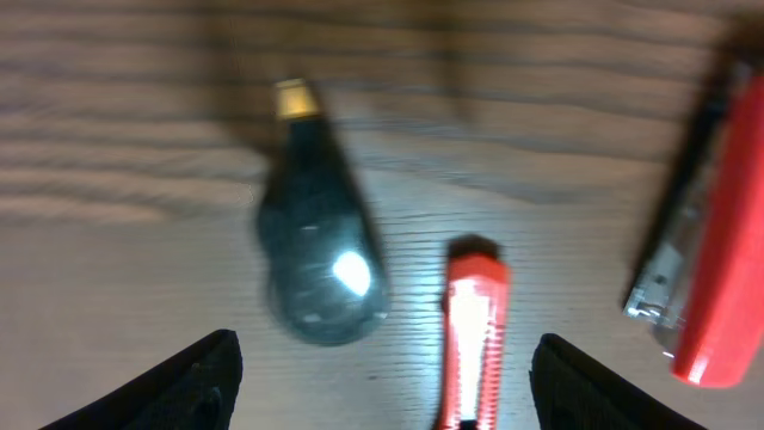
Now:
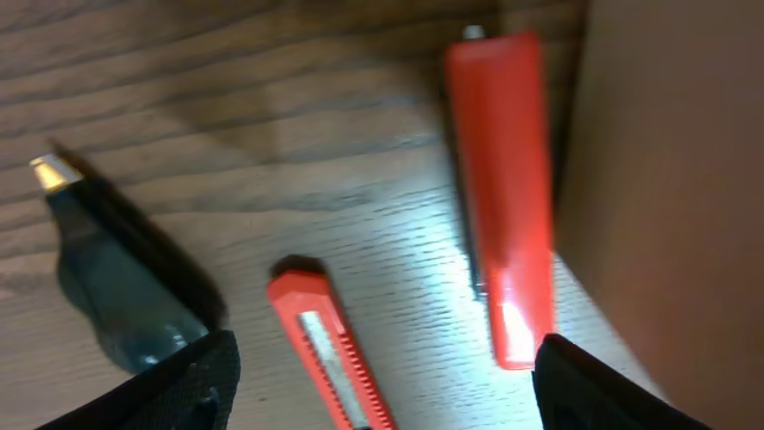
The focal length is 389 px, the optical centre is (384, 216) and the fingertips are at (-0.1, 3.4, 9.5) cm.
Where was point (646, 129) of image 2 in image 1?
out of view
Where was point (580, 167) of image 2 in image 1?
out of view
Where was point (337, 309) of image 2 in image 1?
[505, 300]
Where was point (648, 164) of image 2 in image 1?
out of view
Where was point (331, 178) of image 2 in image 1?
[550, 172]
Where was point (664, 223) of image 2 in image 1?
out of view
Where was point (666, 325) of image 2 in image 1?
out of view
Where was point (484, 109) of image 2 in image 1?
out of view
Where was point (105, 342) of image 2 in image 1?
[271, 289]
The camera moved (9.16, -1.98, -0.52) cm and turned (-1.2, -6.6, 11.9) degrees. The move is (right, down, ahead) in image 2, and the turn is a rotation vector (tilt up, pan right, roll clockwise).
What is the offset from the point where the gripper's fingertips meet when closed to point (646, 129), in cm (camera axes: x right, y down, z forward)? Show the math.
In image 1: out of view, so can't triangulate
Depth ≈ 9.6 cm
Right of the camera = (x − centre x) × depth / focal length = (646 − 384) × 9.6 / 389 = 6.5 cm
Down from the camera = (y − centre y) × depth / focal length = (129 − 216) × 9.6 / 389 = -2.1 cm
From the fingertips = (right, down, depth) − fingertips = (6.5, -2.1, 9.6) − (-0.1, 3.4, 9.5) = (6.6, -5.5, 0.1) cm
Between the fingers? no
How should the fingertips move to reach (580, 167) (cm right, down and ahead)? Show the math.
In image 1: out of view, so can't triangulate
Depth ≈ 12.6 cm
Right of the camera = (x − centre x) × depth / focal length = (580 − 384) × 12.6 / 389 = 6.3 cm
Down from the camera = (y − centre y) × depth / focal length = (167 − 216) × 12.6 / 389 = -1.6 cm
From the fingertips = (right, down, depth) − fingertips = (6.3, -1.6, 12.6) − (-0.1, 3.4, 9.5) = (6.4, -5.0, 3.1) cm
Between the fingers? no
